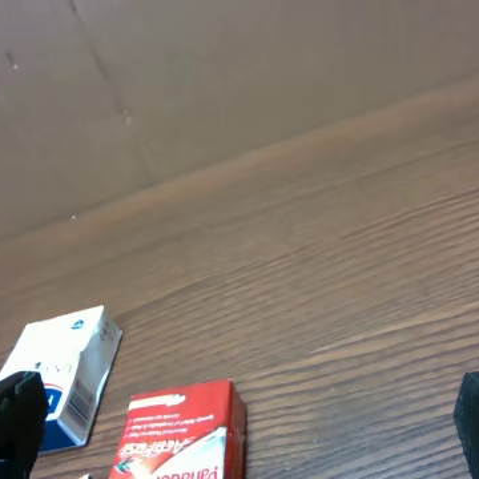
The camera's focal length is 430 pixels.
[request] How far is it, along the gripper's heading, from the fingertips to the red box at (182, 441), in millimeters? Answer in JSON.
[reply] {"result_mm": 101}
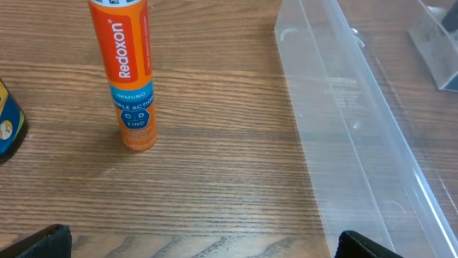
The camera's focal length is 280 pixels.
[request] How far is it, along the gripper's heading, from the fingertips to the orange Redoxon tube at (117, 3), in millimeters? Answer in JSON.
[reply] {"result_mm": 63}
